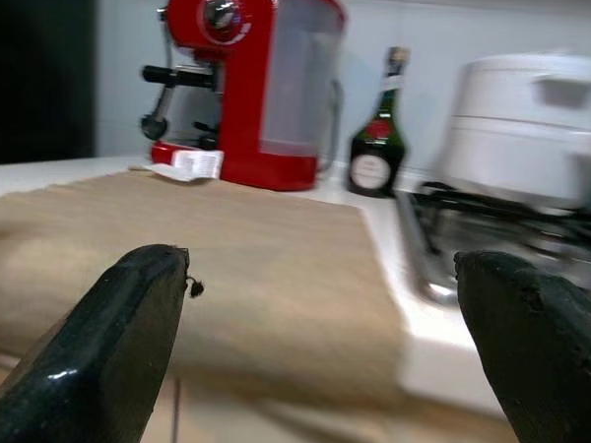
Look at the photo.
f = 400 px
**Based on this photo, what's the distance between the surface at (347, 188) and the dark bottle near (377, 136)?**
I'd say 10.9 centimetres.

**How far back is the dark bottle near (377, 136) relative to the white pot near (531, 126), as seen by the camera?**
Just about 16.6 centimetres.

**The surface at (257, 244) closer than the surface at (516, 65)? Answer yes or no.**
yes

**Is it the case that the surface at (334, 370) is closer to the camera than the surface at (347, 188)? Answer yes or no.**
yes

